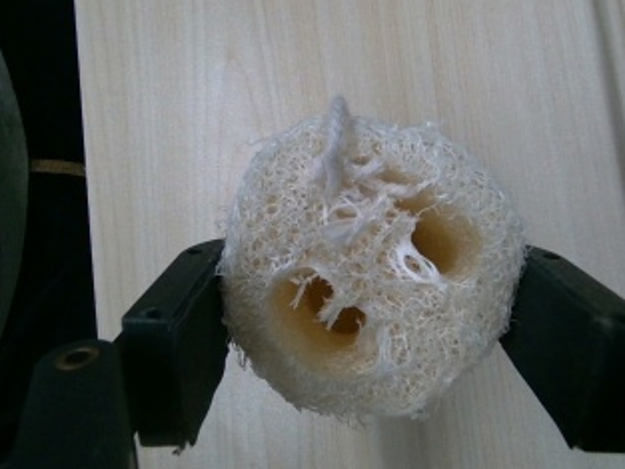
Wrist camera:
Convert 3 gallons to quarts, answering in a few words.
12 quarts
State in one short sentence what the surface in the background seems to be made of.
It seems to be made of light wood or a wood-like laminate.
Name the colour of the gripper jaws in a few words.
Black or very dark
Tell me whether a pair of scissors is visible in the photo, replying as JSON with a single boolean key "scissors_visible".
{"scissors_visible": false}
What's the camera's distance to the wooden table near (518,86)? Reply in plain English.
Looks like 15.8 cm.
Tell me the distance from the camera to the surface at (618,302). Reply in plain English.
6.8 cm or so.
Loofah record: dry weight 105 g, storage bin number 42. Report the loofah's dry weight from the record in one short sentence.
The loofah's dry weight is 105 g.
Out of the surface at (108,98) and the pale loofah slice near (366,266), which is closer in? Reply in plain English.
Pretty sure it's the pale loofah slice near (366,266).
